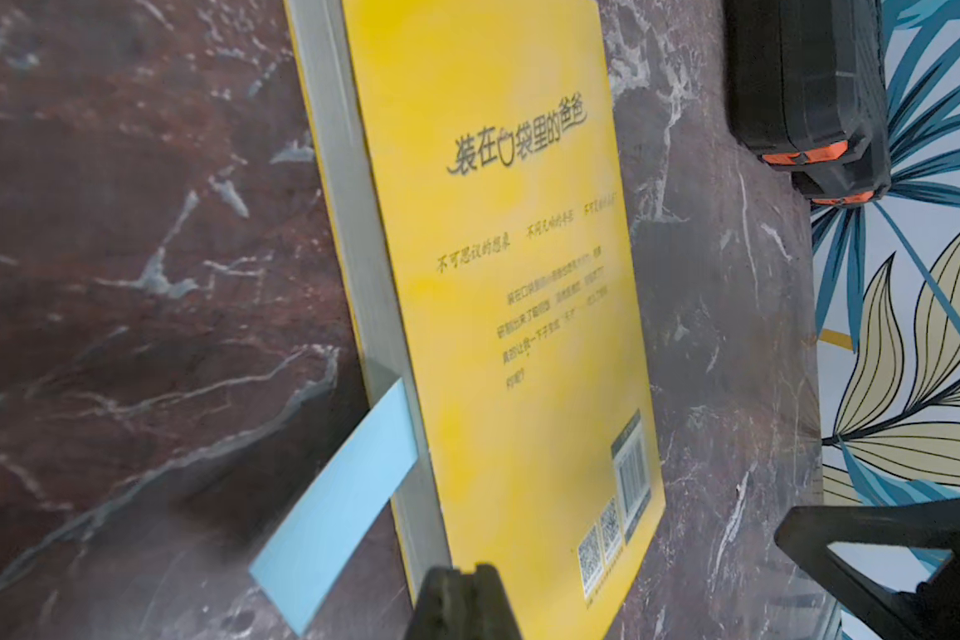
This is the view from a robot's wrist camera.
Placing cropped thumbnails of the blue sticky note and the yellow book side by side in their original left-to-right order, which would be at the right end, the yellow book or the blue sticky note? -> the yellow book
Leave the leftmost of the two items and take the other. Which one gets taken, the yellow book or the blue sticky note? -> the yellow book
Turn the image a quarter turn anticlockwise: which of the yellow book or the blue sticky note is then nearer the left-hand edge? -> the yellow book
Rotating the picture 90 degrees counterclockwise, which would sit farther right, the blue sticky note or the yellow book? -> the blue sticky note
